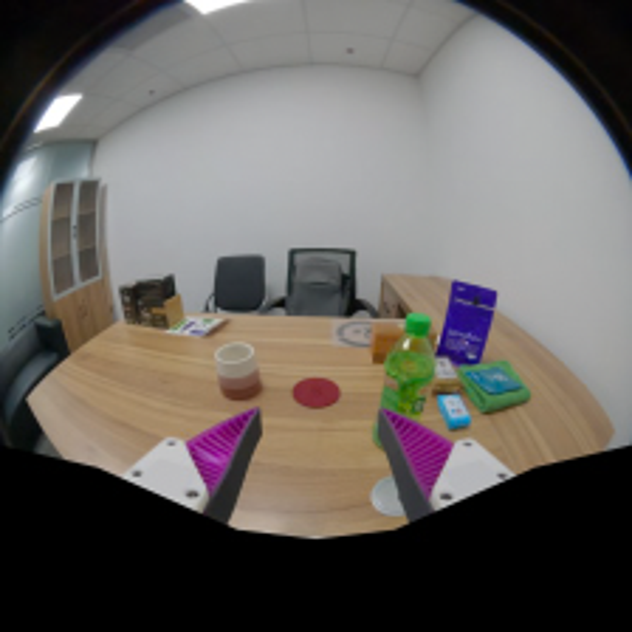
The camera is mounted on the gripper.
- Please tell me whether the wooden worktop at pixel (142, 382) or the spot at (396, 438) is farther from the camera.
= wooden worktop at pixel (142, 382)
- The purple box at pixel (466, 325) nearer to the lens than the green-tinted bottle at pixel (413, 368)?
= no
- I want to know how far the red coaster at pixel (317, 390) is from the camera. Report lengths in inches.
= 17.6
- From the camera, how far is the spot at (402, 142), in inches?
= 56.7
- Give me the range from the camera to the spot at (292, 170). Report lengths in inches.
= 61.8
- closer to camera: the spot at (458, 481) or the spot at (444, 193)?
= spot at (458, 481)
